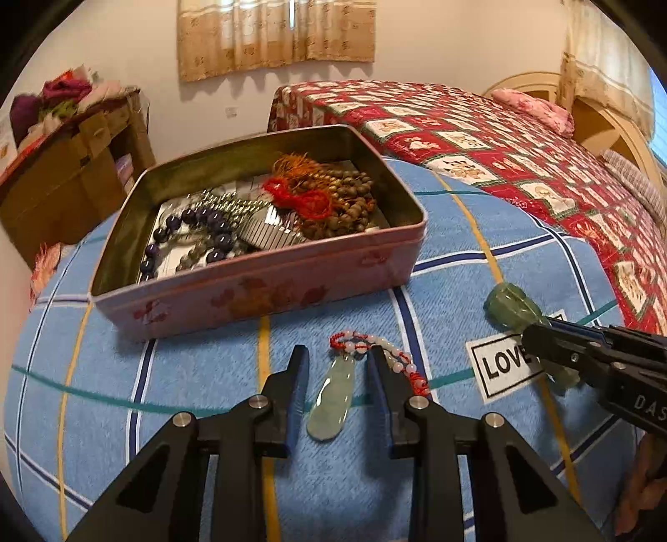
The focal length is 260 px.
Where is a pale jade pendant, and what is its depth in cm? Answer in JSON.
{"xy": [327, 416], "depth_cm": 10.5}
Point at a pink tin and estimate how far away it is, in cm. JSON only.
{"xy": [327, 269], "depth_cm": 12.4}
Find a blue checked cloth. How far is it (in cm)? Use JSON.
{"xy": [339, 490], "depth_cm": 8.5}
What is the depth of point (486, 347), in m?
0.125
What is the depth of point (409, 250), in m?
0.129
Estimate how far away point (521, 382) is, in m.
0.110
